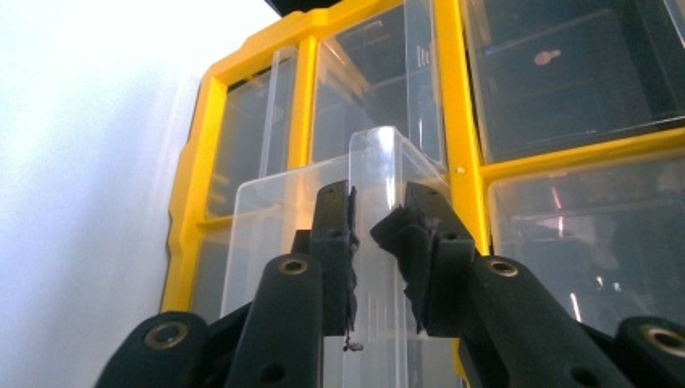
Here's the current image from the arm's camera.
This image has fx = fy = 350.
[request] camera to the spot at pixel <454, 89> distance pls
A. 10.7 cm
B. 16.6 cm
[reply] B
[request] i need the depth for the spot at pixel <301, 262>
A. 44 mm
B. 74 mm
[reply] B
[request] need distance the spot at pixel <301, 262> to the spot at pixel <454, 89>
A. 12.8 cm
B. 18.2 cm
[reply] A
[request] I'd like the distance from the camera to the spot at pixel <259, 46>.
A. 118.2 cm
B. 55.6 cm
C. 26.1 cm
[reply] C
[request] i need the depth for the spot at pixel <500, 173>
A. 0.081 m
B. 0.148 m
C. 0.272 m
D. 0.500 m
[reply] B
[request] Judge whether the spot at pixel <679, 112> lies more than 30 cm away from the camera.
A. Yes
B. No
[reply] B
